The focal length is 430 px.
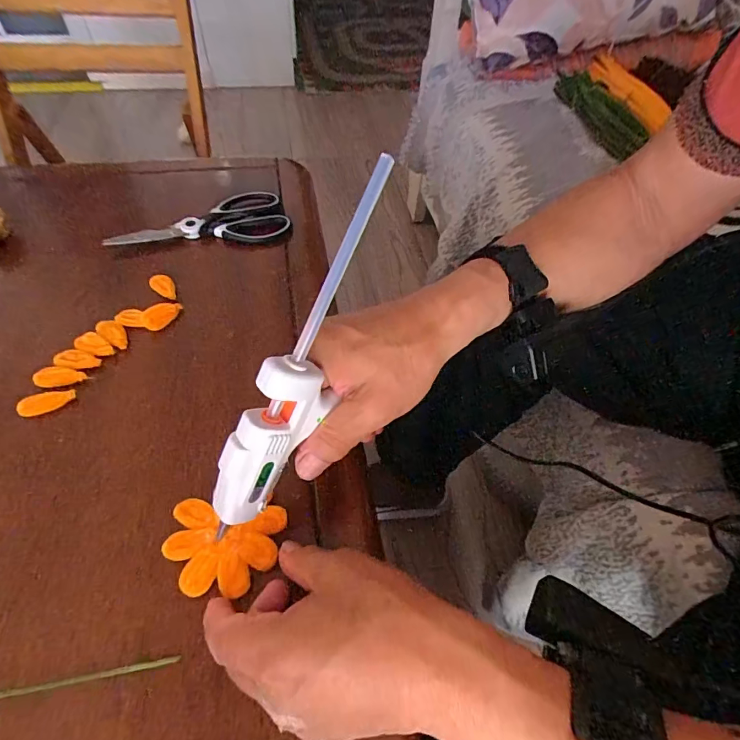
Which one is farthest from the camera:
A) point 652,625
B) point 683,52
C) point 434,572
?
point 683,52

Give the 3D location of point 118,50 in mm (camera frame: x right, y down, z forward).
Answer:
(-399, -507, 677)

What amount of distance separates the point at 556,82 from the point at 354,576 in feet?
2.897

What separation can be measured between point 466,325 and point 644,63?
890 millimetres

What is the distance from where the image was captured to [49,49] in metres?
0.681

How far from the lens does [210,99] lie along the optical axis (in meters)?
1.044

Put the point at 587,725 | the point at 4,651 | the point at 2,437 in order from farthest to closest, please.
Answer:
the point at 2,437
the point at 4,651
the point at 587,725

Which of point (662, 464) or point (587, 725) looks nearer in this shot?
point (587, 725)

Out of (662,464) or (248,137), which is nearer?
(662,464)

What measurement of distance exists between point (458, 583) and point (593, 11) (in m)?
1.016

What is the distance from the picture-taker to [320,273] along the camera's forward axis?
535mm

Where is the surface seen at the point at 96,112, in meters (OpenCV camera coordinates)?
(-0.728, -0.687, 1.136)

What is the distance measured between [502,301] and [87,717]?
0.356m

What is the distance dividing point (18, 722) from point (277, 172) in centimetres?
58.4

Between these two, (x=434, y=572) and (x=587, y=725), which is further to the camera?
(x=434, y=572)

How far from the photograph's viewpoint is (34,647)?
261mm

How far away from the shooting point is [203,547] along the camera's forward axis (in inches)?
11.41

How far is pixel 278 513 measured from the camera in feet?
1.006

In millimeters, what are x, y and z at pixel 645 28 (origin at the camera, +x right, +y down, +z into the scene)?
(502, -623, 778)

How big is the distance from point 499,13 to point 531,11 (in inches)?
2.08

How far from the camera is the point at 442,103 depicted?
0.795 metres

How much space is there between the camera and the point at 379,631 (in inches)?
7.86

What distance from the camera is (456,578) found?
2.358ft
